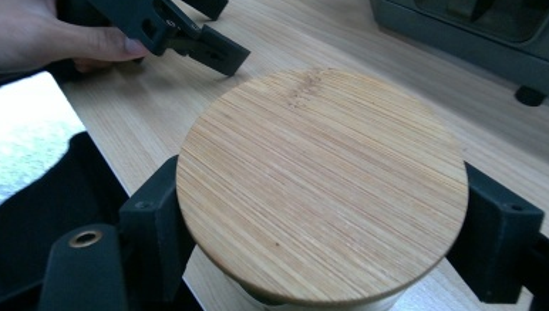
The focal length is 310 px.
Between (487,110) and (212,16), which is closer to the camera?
(487,110)

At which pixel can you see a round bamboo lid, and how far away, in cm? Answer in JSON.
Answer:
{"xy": [317, 181], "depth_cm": 5.5}

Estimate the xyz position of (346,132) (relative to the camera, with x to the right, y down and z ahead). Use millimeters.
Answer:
(14, -4, 60)

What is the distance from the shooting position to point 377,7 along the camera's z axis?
201 millimetres

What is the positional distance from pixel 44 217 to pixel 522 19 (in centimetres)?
29.5

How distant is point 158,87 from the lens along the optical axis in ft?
0.627

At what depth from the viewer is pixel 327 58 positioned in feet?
0.646

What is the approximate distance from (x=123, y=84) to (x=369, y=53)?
157mm

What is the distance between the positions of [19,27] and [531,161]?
0.805ft

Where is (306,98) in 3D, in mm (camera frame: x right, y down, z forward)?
(7, -12, 65)

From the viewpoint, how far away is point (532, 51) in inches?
5.71

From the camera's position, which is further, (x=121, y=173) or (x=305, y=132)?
(x=121, y=173)

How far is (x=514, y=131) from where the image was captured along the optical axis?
148 mm

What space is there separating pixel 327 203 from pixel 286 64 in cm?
15.8

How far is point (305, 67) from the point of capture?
19.3 centimetres

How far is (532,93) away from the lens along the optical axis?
154mm

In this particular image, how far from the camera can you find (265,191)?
0.055m

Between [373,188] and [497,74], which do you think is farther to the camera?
[497,74]
